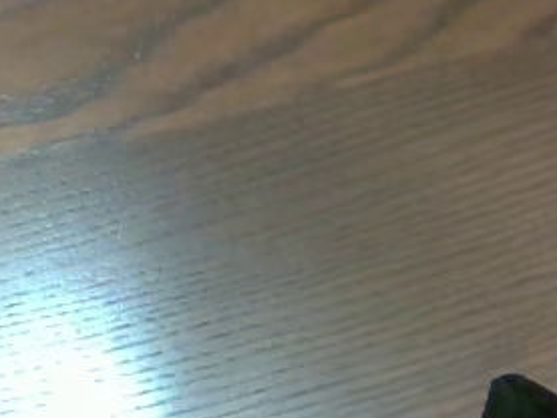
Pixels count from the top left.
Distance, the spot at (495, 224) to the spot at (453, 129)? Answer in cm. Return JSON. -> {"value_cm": 4.0}
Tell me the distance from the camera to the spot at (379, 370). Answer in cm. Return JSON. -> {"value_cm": 26.2}
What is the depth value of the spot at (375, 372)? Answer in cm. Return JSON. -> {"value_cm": 26.2}
